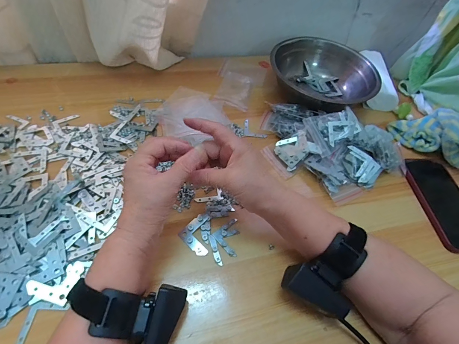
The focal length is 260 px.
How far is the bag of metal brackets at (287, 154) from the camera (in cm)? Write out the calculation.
Edges: (274, 170), (314, 142)
Real size ~ 8.0 cm
Size in pixels = sqrt((314 - 274)**2 + (170 - 142)**2) = 49 px
Distance from the camera = focal length * real size / size in pixels = 260 * 8.0 / 49 = 42.4 cm
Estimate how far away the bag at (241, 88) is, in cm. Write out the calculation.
Edges: (214, 98), (267, 63)
Real size ~ 13.2 cm
Size in pixels = sqrt((267 - 214)**2 + (98 - 63)**2) = 64 px
Distance from the camera = focal length * real size / size in pixels = 260 * 13.2 / 64 = 53.6 cm
